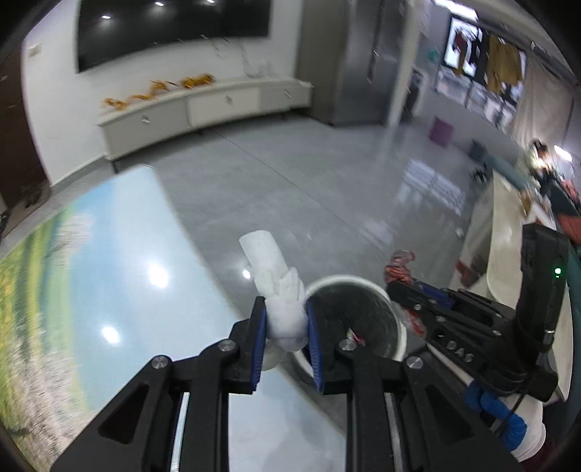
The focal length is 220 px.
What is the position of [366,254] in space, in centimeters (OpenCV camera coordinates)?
(33.1, 4.1, 89.5)

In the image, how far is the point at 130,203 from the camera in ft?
0.964

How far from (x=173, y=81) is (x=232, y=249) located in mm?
1452

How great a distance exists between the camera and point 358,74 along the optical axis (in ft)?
5.084

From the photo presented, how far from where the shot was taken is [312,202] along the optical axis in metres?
1.081

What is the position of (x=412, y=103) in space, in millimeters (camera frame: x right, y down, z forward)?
(1895, -2144, 2481)

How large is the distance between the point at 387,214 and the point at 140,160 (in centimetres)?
166.0

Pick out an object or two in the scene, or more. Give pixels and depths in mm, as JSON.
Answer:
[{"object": "tabletop", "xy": [120, 276], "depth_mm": 213}, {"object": "glossy grey floor", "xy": [291, 174], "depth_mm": 1232}, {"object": "white crumpled tissue", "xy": [278, 291], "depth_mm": 118}]

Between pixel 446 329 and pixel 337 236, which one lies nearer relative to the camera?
pixel 446 329

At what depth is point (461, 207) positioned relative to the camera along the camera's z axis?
4.255ft

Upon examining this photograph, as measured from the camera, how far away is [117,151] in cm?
106.7

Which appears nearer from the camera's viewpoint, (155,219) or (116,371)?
(116,371)

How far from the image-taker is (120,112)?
3.133ft

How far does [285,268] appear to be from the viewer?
130mm

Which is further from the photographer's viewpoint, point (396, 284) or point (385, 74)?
point (385, 74)

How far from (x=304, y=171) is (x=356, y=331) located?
98.2cm

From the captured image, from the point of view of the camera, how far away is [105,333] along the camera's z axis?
16.6cm

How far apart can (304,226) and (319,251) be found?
146 millimetres
